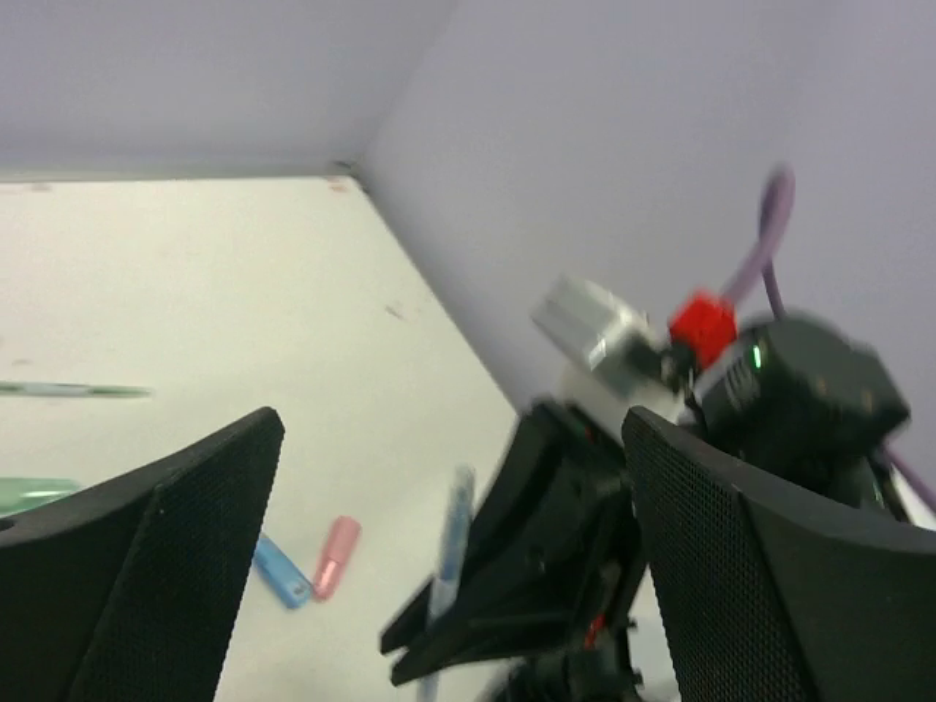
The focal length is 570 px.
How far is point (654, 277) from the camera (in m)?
0.747
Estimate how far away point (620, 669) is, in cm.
51.0
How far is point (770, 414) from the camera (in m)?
0.242
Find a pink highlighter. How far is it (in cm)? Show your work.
Pixel: (345, 530)
Edges: (319, 600), (350, 518)
Span in the image = √((350 − 319)² + (600 − 518)²) = 88 px
Physical span ≈ 8.6 cm
Depth = focal length × physical span / span in the image = 570 × 8.6 / 88 = 55.7 cm
